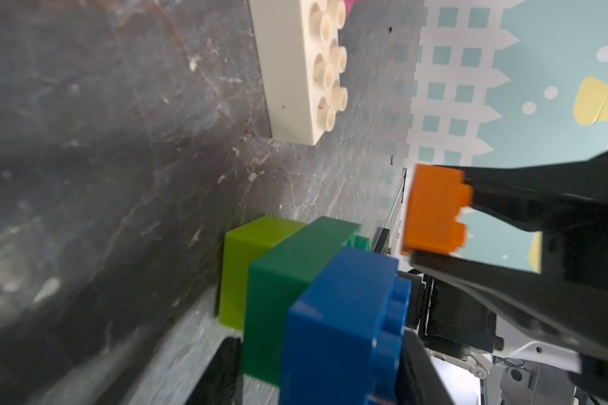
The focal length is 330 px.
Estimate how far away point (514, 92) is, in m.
0.563
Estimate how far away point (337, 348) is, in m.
0.079
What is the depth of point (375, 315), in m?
0.087
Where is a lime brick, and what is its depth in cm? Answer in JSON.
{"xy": [251, 240], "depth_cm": 11.2}
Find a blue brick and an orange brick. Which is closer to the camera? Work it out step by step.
Blue brick: pixel (346, 318), depth ≈ 8.3 cm
Orange brick: pixel (441, 195), depth ≈ 15.0 cm
Depths: 8.3 < 15.0
Closer to the camera: blue brick
